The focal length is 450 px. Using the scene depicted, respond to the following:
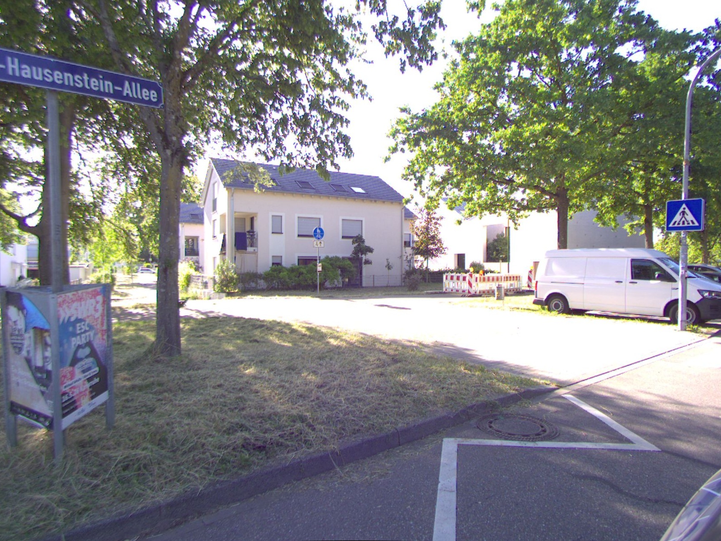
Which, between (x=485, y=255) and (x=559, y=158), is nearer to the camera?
(x=559, y=158)

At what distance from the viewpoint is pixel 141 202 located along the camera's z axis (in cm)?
1900

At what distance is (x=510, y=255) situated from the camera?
52092mm

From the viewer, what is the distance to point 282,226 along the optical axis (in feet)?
107

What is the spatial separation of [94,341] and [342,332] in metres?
4.52

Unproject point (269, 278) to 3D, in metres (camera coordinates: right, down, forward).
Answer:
(-6.11, 0.51, 29.81)

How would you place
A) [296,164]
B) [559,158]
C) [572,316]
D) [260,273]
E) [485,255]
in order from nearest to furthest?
[296,164] < [572,316] < [559,158] < [260,273] < [485,255]

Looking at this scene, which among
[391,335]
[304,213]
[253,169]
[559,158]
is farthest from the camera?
[304,213]

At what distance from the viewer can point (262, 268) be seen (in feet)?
105

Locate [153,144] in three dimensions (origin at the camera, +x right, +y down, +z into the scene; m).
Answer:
(-2.67, -1.57, 5.73)

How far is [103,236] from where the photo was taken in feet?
67.3

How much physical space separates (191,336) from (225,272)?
68.9 feet

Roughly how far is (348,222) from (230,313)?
75.1ft

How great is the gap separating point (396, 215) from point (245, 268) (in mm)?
13308

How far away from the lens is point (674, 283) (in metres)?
12.1

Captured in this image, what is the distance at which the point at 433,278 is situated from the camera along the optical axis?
4219 cm

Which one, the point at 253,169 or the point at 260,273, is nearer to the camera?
the point at 253,169

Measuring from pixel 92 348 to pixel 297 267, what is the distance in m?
23.9

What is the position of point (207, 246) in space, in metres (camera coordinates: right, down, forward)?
(-12.89, -1.96, 37.58)

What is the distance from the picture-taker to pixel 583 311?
49.5ft

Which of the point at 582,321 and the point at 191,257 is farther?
the point at 191,257

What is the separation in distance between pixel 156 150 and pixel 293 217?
27506mm

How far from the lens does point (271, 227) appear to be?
1269 inches
